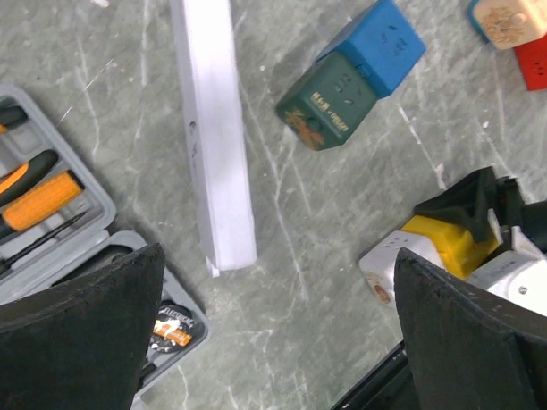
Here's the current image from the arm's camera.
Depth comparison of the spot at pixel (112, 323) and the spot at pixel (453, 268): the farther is the spot at pixel (453, 268).
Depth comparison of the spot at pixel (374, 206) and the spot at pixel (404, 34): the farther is the spot at pixel (374, 206).
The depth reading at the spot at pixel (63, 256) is 30 centimeters.
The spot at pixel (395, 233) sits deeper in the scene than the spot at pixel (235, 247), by 11 centimeters.
